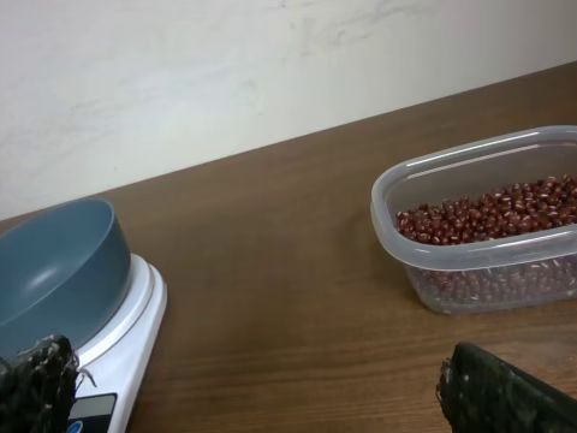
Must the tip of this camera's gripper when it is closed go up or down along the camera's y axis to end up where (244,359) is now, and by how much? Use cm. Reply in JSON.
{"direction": "down", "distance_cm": 7.4}

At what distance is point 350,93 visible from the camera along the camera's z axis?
0.577m

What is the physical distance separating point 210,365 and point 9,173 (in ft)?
1.964

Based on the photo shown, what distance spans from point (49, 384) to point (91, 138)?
0.627 m

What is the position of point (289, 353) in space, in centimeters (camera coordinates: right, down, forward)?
(0.0, 10.1, 28.8)

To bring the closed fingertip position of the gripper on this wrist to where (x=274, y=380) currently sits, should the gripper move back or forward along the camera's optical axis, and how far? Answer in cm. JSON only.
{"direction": "forward", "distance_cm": 17.8}

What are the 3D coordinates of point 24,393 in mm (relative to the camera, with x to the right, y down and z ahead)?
(-52, 35, 73)

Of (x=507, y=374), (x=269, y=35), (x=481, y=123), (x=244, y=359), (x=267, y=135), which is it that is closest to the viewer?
(x=507, y=374)

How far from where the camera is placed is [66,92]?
0.578m

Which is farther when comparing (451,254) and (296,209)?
(296,209)

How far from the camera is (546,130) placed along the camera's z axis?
0.952ft

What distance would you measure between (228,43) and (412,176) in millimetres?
360

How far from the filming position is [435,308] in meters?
0.276

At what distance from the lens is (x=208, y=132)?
2.012ft

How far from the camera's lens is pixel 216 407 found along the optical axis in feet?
0.877

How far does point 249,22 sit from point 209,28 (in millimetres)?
56

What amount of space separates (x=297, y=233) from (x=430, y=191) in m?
0.144

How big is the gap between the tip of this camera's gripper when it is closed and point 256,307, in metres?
0.246

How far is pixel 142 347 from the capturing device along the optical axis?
11.97 inches

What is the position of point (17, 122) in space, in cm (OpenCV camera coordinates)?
(-44.3, -15.4, 60.6)

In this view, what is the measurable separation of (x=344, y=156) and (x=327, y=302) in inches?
9.84

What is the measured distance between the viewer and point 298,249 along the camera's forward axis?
38.4 centimetres

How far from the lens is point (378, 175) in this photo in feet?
1.497

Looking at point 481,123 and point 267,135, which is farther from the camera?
point 267,135

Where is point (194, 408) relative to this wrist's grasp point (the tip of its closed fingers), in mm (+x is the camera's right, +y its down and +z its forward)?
(-61, 101, 176)

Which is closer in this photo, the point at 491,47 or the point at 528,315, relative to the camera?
the point at 528,315

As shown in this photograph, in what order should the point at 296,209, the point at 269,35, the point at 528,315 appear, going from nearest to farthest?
the point at 528,315 → the point at 296,209 → the point at 269,35
